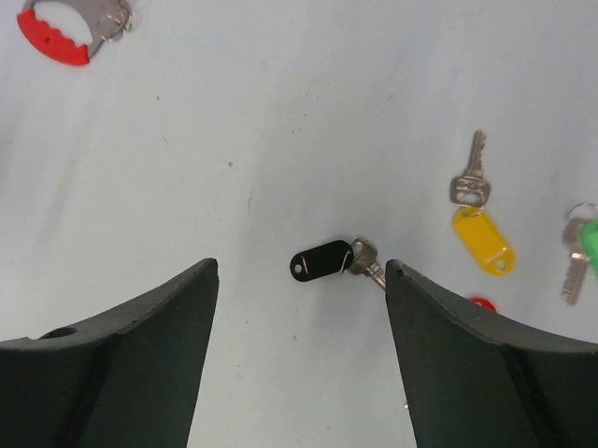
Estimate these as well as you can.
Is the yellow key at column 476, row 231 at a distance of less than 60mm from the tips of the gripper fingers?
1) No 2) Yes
1) No
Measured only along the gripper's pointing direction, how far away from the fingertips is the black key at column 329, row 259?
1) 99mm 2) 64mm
2) 64mm
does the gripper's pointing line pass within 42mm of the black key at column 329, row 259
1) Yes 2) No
2) No
